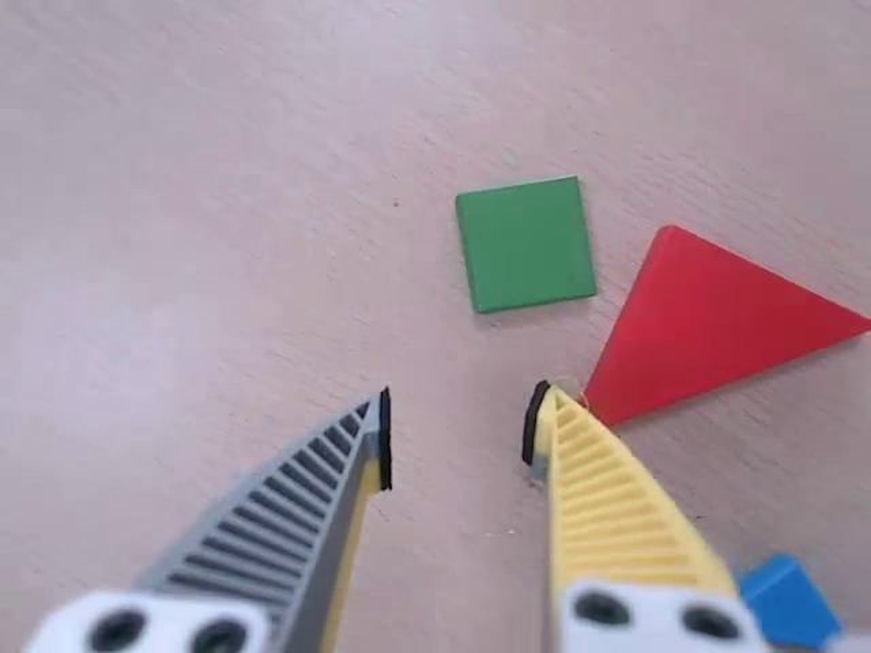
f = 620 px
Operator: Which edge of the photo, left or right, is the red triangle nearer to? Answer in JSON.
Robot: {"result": "right"}
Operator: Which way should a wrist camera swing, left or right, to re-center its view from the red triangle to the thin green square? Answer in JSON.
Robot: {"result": "left"}
